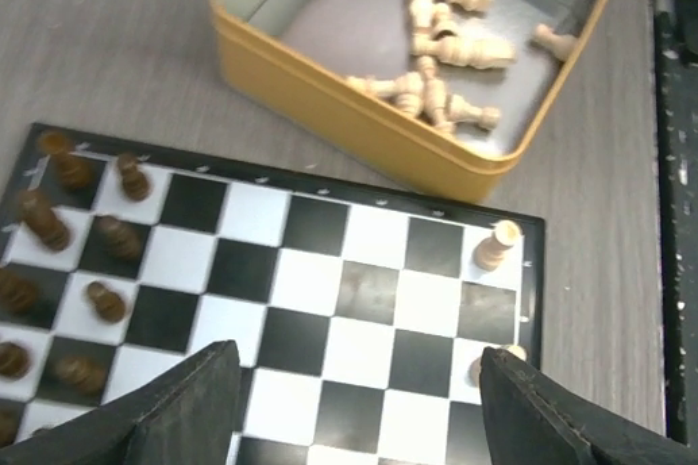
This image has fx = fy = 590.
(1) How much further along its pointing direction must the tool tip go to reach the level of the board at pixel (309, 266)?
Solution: 118 millimetres.
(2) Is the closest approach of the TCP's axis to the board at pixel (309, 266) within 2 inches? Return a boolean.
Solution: false
